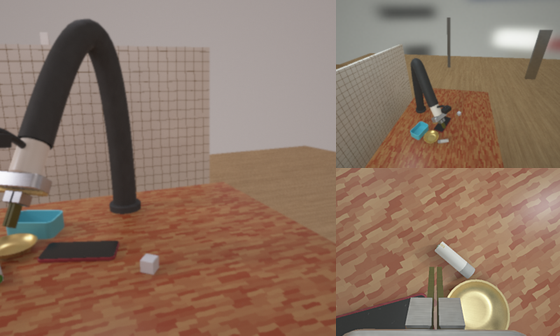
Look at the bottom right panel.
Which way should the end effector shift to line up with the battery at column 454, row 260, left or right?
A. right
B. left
A. right
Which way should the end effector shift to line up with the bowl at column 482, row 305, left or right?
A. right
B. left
A. right
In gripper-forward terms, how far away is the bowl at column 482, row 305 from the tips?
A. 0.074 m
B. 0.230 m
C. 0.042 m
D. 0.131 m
C. 0.042 m
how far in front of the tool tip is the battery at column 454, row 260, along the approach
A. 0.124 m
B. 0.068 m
B. 0.068 m
